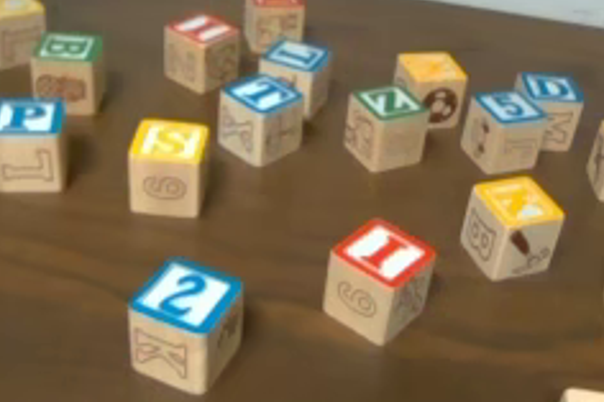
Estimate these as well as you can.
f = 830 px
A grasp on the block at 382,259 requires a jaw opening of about 43 millimetres.
